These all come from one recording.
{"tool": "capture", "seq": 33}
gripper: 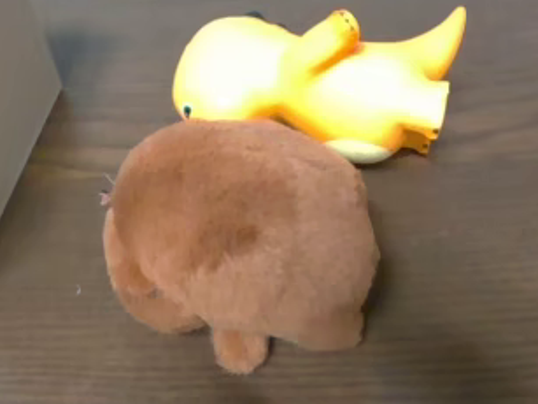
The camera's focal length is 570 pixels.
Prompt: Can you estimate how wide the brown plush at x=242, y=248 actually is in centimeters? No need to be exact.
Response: 10 centimeters.

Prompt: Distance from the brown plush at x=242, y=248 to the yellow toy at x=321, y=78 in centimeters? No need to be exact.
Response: 12 centimeters.

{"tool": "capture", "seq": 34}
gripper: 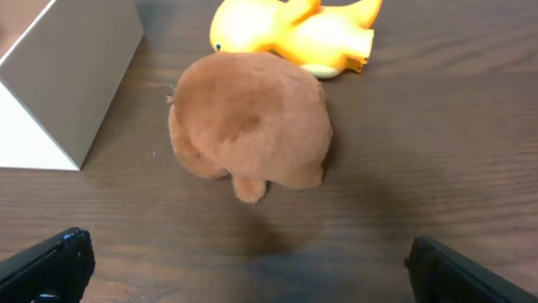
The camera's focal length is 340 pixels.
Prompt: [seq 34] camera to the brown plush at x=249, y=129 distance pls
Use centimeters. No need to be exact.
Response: 19 centimeters.

